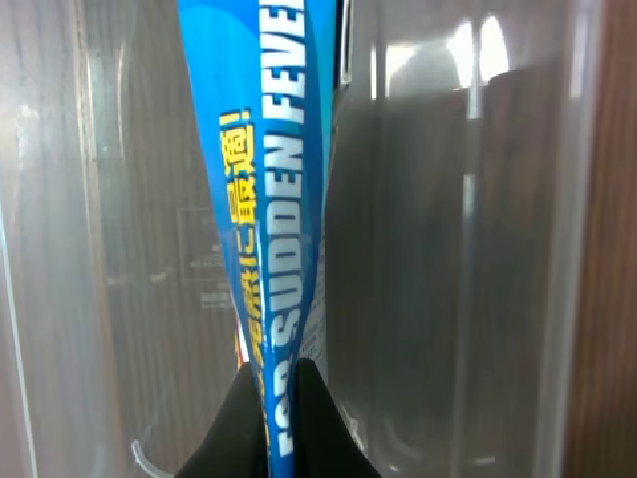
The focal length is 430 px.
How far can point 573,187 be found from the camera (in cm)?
20.8

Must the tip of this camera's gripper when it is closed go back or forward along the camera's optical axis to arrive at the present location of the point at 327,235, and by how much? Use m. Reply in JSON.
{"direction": "forward", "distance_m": 0.091}

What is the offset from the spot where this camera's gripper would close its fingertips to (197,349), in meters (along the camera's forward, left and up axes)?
(0.087, 0.043, -0.013)

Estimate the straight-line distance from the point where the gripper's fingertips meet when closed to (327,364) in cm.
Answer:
10.4

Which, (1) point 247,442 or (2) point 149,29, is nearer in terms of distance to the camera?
(1) point 247,442

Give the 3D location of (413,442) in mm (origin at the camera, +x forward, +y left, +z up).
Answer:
(213, -45, -99)

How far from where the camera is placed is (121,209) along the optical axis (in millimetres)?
165

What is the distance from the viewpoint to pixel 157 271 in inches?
6.77

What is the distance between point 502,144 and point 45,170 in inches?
7.48

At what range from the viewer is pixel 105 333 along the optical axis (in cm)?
17.2

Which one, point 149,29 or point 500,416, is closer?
point 149,29

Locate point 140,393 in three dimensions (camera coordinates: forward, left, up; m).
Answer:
(0.179, 0.077, -0.067)

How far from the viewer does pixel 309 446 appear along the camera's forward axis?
0.200 ft

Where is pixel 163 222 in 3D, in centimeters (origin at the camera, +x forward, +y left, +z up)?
(16.9, 6.3, 0.7)

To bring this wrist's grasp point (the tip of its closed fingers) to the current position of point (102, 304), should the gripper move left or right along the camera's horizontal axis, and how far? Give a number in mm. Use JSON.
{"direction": "left", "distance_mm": 80}

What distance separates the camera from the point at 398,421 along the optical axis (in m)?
0.209

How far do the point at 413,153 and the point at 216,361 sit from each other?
123 millimetres

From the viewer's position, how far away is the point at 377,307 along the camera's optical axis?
196 mm

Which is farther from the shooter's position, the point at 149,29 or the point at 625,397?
the point at 625,397

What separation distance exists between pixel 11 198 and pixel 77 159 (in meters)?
0.030

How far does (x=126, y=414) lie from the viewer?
0.179 meters

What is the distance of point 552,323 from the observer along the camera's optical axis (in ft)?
0.716

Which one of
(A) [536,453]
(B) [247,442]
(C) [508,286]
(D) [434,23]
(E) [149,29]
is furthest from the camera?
(A) [536,453]

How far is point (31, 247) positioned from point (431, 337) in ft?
0.580

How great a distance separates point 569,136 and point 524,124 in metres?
0.023

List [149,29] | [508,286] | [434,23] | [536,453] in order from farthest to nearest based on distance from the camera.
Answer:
[536,453], [508,286], [434,23], [149,29]

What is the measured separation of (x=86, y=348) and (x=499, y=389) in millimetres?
192
